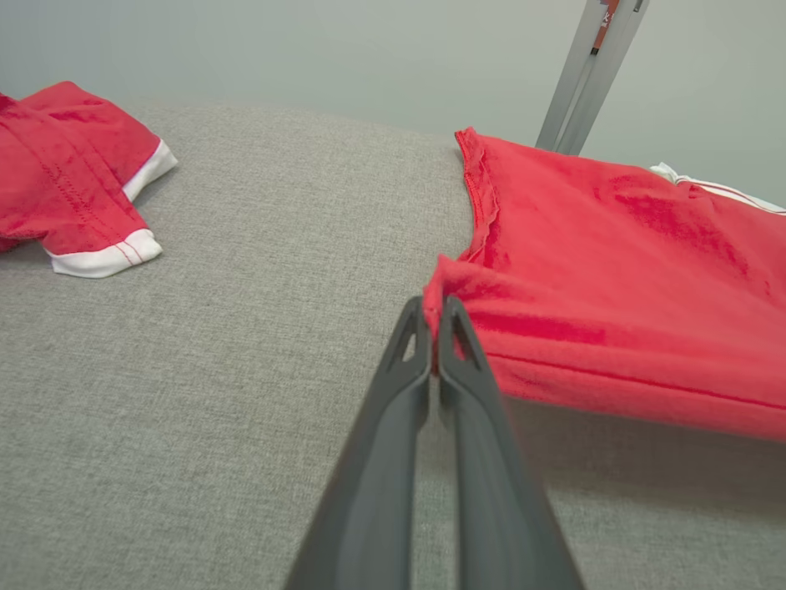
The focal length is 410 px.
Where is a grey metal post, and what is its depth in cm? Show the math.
Position in the image: (587, 76)
Opposite edges: (564, 60), (612, 82)
Span in pixels = √((612 - 564)² + (82 - 60)²) = 53 px
Physical span ≈ 8.0 cm
Distance from the camera = focal length · physical span / span in pixels = 410 · 8.0 / 53 = 61.9 cm
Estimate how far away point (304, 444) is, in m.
0.16
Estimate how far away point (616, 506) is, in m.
0.17
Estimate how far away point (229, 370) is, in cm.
18.0
